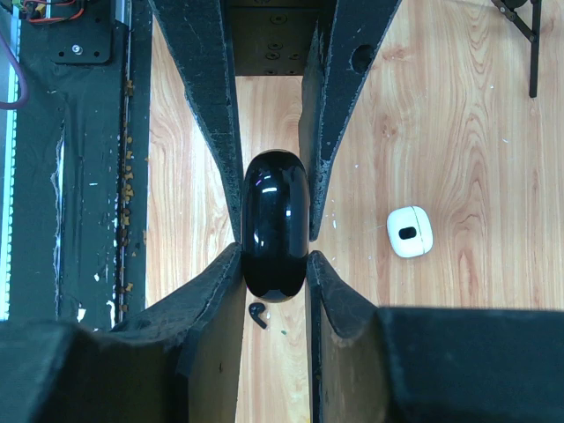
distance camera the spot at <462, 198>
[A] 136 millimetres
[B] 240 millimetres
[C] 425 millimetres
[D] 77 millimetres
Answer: C
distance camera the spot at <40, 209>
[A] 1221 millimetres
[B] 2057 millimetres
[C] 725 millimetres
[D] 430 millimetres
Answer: D
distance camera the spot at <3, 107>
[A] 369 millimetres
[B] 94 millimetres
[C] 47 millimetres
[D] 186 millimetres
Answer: A
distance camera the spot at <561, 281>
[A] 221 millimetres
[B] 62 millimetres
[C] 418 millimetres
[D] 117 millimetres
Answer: C
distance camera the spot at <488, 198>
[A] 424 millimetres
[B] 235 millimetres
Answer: A
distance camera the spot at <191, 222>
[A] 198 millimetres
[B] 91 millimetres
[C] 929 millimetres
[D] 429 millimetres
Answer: D
